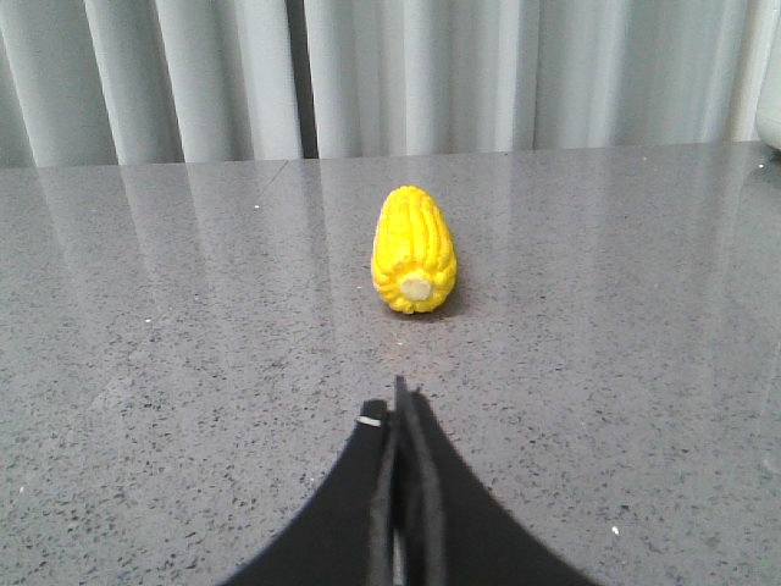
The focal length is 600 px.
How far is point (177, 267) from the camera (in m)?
0.445
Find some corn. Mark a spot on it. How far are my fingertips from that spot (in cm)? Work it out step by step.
Where the fingertips would meet: pixel (402, 443), depth ≈ 11.7 cm
Corn: pixel (414, 250), depth ≈ 34.7 cm
Forward = object depth − fingertip depth = 34.7 − 11.7 = 23.0 cm
Right of the fingertips ≈ 1.3 cm
Down from the fingertips ≈ -4.8 cm
Total distance = √(forward² + right² + down²) = √(23.0² + 1.3² + (-4.8)²) = 23.5 cm
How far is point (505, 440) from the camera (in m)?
0.254
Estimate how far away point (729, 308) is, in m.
0.353
